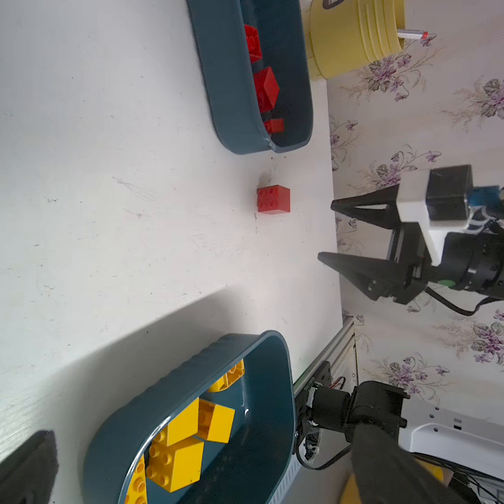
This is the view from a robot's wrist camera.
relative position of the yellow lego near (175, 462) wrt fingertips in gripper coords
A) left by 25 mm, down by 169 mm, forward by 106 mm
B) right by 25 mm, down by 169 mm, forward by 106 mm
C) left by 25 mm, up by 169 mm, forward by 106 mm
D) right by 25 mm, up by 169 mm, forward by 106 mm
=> A)
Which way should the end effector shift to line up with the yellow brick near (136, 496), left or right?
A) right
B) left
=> B)
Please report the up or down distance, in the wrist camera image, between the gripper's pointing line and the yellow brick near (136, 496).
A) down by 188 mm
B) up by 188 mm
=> A)
